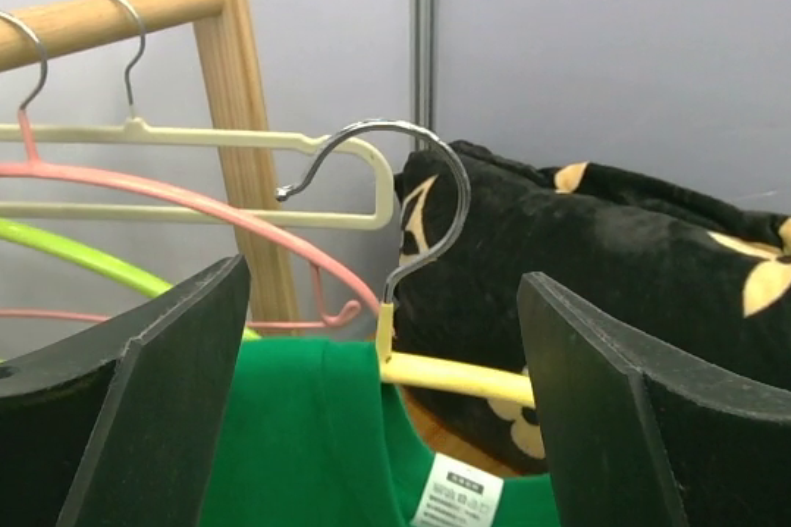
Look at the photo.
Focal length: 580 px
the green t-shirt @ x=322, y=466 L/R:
left
